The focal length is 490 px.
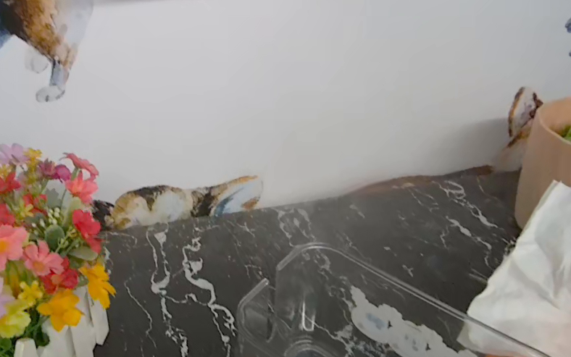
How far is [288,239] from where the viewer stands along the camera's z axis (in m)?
0.584

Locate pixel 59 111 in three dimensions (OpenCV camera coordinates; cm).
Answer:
(-24.9, -7.2, 49.7)

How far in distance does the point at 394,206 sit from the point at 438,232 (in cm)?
5.7

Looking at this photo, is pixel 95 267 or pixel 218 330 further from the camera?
pixel 218 330

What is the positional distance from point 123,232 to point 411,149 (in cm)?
39.1

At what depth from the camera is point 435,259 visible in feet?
1.926

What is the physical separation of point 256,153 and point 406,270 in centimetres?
20.7

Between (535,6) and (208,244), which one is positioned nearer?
(208,244)

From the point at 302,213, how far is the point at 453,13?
269 mm

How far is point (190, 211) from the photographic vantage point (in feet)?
2.058

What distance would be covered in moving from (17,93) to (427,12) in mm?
464

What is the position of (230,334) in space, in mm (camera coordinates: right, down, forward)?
(-55, 139, 464)

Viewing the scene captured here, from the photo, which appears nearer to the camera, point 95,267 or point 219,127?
point 95,267

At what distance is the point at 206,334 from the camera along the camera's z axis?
0.459 m

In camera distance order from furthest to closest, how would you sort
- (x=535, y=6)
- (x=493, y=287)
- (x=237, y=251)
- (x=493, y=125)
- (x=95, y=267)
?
(x=493, y=125) → (x=535, y=6) → (x=237, y=251) → (x=493, y=287) → (x=95, y=267)

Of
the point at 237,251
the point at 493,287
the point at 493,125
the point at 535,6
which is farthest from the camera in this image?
the point at 493,125

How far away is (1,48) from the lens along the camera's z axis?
44.0cm

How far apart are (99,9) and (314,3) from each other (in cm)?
23.0

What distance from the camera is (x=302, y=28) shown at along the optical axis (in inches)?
22.22

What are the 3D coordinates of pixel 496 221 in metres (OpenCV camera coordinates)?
(0.229, 0.047, 0.656)

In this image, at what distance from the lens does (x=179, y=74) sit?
53.4cm

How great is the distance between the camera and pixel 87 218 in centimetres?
32.8

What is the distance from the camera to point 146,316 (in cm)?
46.6
